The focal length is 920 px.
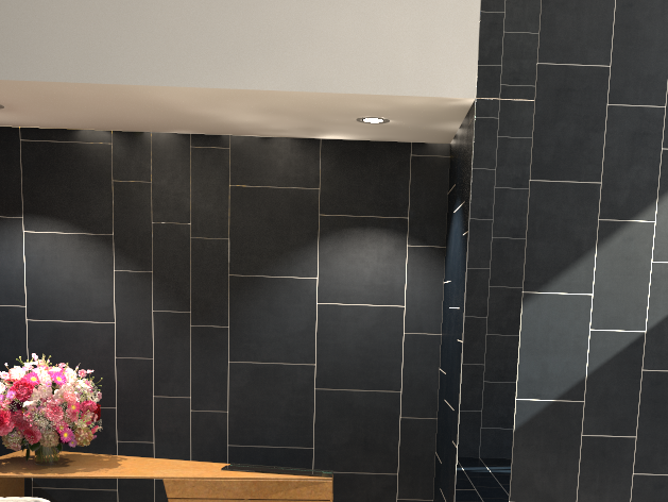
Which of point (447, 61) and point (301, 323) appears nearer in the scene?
point (447, 61)

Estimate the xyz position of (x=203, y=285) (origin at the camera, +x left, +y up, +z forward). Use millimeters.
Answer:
(856, -231, 6171)

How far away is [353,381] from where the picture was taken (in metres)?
6.11

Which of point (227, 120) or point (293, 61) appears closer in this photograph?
point (293, 61)

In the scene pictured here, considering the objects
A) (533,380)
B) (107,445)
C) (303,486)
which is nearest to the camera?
(533,380)

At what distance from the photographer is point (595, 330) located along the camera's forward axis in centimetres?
480

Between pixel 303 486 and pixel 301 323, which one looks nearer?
pixel 303 486

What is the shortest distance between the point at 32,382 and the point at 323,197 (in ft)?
7.10

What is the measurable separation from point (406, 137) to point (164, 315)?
1.93 metres

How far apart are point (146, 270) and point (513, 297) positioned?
2.56 metres

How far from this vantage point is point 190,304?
617 cm

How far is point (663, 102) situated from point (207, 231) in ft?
9.44

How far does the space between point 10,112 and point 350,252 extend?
218 cm

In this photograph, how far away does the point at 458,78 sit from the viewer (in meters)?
4.89

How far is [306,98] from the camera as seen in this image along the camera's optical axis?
5.06 m

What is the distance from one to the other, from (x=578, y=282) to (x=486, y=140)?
85cm

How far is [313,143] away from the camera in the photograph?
6202mm

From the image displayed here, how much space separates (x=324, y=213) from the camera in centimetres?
618

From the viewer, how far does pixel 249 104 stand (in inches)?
208

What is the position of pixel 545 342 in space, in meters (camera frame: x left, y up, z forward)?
(-1.11, -0.47, 4.80)

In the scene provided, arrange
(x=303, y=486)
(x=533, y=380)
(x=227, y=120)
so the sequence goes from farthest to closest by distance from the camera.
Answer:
(x=227, y=120), (x=303, y=486), (x=533, y=380)

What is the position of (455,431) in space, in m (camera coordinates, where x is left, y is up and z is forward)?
(-0.66, -0.96, 4.92)

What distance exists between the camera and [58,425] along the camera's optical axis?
17.7ft
